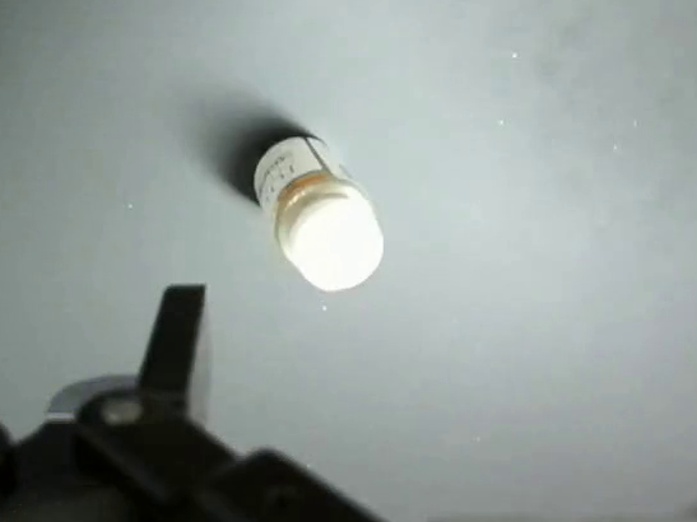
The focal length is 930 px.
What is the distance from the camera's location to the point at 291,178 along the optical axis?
459 mm

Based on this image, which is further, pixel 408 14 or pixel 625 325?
pixel 625 325

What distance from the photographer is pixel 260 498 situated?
0.092 m

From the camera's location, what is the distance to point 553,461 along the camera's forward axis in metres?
0.650

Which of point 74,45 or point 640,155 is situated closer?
point 74,45

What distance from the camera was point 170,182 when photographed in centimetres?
51.0

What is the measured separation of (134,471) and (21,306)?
445 millimetres

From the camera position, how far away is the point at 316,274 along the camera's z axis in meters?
0.432

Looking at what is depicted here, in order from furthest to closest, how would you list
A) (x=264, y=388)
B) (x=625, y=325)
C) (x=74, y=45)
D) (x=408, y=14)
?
(x=625, y=325) > (x=264, y=388) > (x=408, y=14) > (x=74, y=45)

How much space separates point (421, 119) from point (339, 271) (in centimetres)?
13.7

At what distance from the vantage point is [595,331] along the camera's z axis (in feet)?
2.018

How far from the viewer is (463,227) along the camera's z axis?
1.847ft

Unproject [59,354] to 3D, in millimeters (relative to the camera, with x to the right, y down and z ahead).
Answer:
(-167, 54, 534)

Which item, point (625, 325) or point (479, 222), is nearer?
point (479, 222)

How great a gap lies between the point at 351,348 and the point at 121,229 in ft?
0.523

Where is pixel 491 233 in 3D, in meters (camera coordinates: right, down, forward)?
(0.085, -0.017, 0.569)

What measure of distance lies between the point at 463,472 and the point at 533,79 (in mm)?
266

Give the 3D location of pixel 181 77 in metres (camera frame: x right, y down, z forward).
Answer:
(-0.089, -0.098, 0.489)

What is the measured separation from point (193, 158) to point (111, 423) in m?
0.408

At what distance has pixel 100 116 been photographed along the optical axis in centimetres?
48.7

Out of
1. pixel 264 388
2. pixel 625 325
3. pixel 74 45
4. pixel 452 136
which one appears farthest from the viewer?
pixel 625 325

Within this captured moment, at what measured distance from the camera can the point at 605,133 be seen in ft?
1.837

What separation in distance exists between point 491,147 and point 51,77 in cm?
24.9
